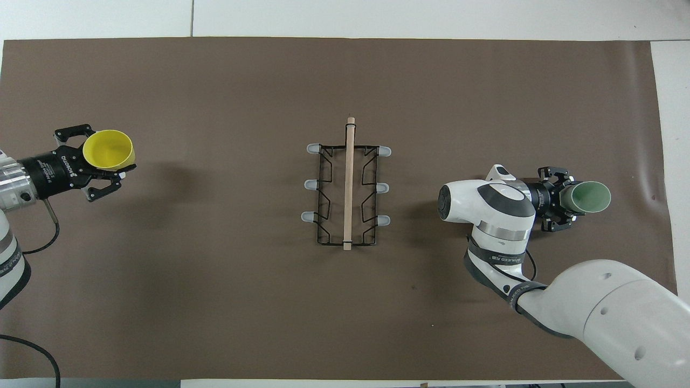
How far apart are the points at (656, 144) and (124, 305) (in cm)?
128.4
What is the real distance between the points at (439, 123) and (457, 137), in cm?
5.5
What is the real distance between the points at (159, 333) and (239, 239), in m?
0.264
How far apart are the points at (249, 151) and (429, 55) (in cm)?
49.0
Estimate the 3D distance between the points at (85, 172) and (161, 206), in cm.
19.6
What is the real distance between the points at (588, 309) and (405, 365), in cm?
47.8
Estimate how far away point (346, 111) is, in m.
0.882
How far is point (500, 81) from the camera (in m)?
0.886
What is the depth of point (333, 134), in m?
0.878
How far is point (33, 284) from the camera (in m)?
0.837
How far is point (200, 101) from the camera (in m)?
0.883
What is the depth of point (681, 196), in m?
0.855
